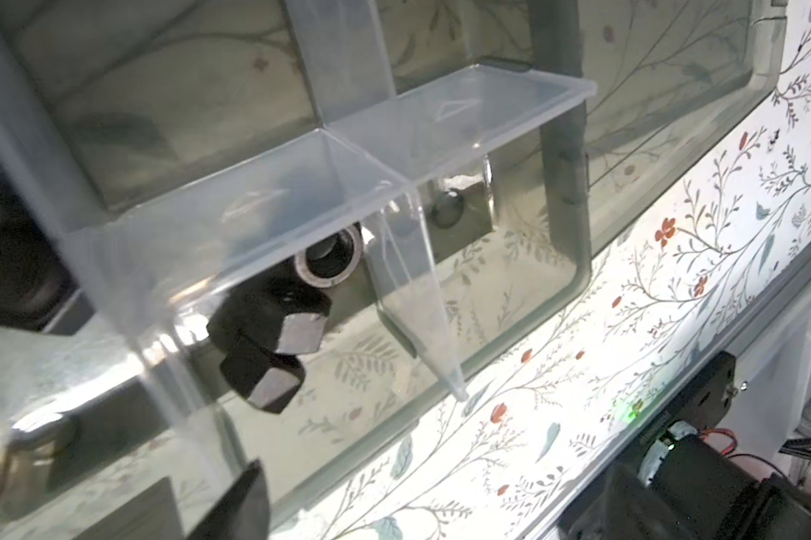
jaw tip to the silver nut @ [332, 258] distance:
85 mm.
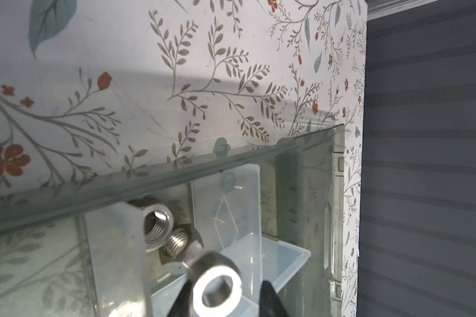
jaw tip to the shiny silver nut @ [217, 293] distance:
5 mm.
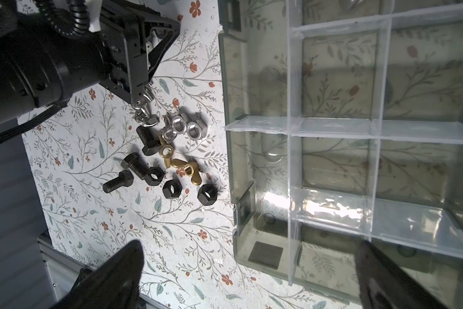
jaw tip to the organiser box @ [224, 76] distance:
143 mm.
